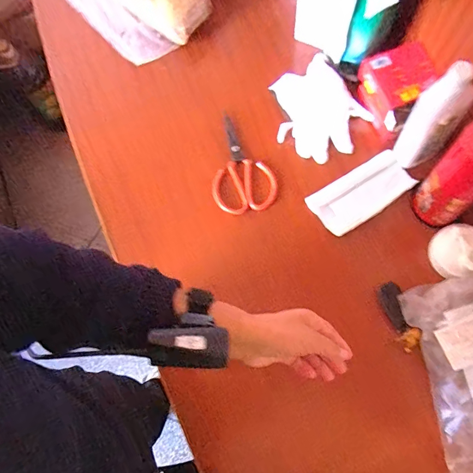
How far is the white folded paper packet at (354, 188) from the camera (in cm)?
61.3
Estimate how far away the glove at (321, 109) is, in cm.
63.0
